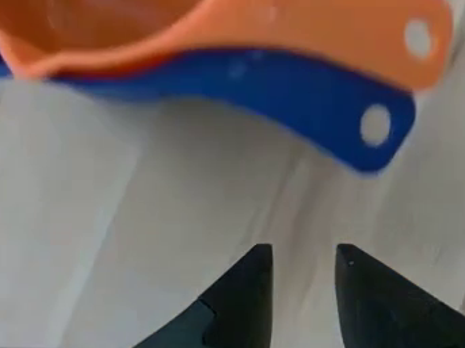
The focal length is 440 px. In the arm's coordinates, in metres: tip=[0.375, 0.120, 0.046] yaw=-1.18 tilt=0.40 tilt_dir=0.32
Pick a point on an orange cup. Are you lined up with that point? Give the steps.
Orange cup: pixel (172, 3)
Spot straight below the gripper: (293, 247)
Error right in the picture ≈ -0.044 m
Error up in the picture ≈ 0.090 m
Picture right, in the arm's axes = (cos(yaw), sin(yaw)) = (cos(-1.18), sin(-1.18)) = (0.381, -0.925)
Picture up, in the arm's axes = (-sin(yaw), cos(yaw)) = (0.925, 0.381)
Move = error right × picture right + error up × picture up = -0.044 × (0.381, -0.925) + 0.090 × (0.925, 0.381) = (0.066, 0.075) m
New position = tip + move = (0.375, 0.120) + (0.066, 0.075) = (0.441, 0.195) m
Distance to move = √(0.066² + 0.075²) = 0.100 m
Lined up (within 0.02 m)? 0.100 ≥ 0.02, so no
